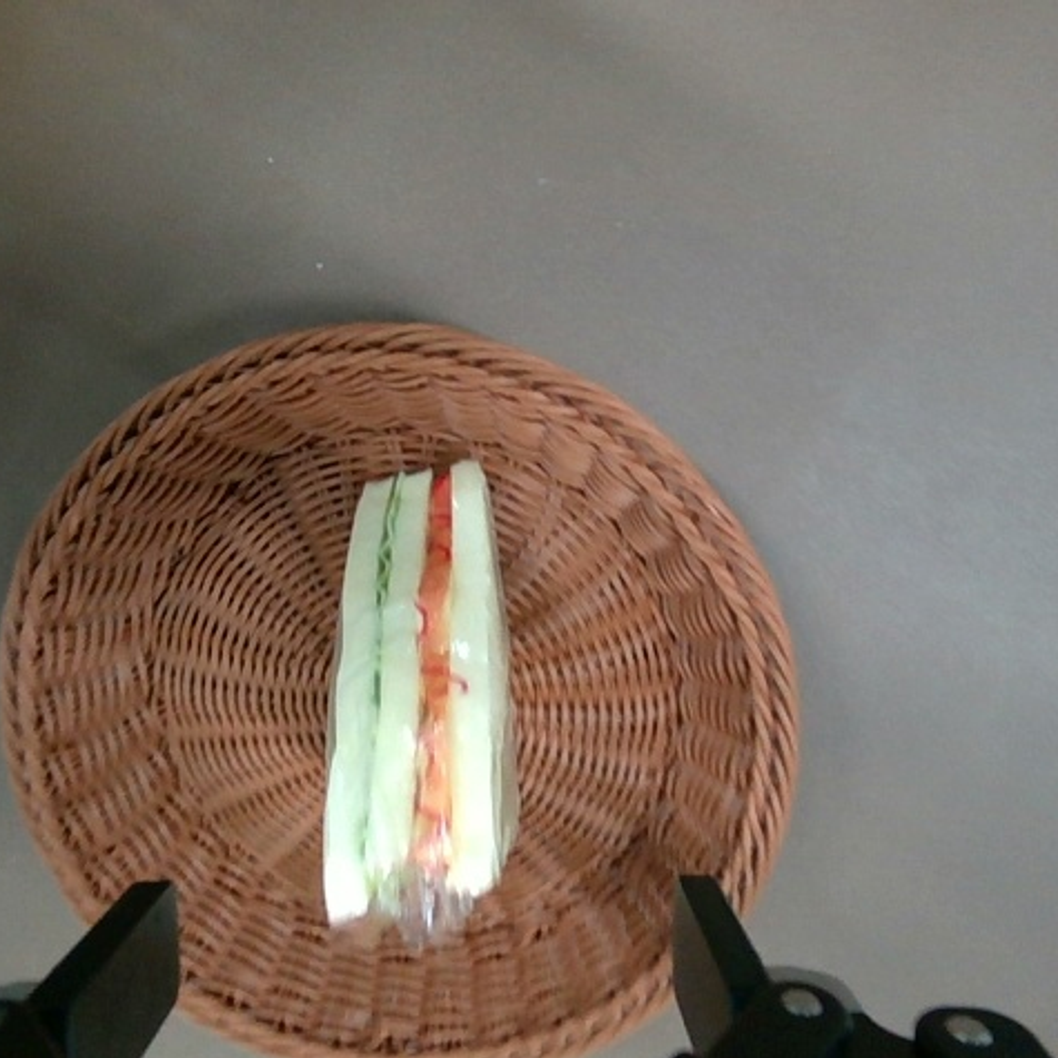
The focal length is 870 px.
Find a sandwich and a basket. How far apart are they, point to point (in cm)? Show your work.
Sandwich: pixel (419, 693), depth: about 26.1 cm
Basket: pixel (141, 667), depth: about 35.1 cm
Gap across the image: about 12.7 cm
Depth gap = 35.1 - 26.1 = 9.0 cm
Total distance = sqrt(gap across the image^2 + depth gap^2) = sqrt(12.7^2 + 9.0^2) = 15.6 cm
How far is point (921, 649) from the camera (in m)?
0.35
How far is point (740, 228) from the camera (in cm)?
32.0
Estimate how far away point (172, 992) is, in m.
0.14
